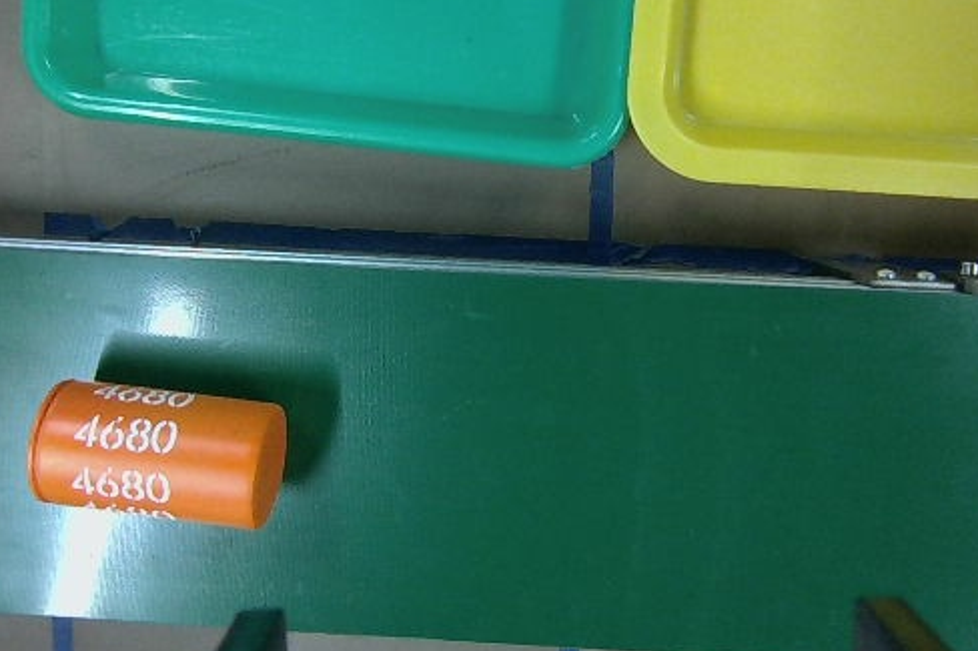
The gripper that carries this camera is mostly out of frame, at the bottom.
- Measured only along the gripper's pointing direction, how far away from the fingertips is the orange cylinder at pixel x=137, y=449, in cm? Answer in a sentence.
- Along the gripper's pointing direction, the orange cylinder at pixel x=137, y=449 lies ahead of the fingertips by 16.2cm.
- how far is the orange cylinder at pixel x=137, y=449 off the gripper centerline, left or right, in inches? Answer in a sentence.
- Laterally, the orange cylinder at pixel x=137, y=449 lies away from the gripper tips by 5.4in to the left.
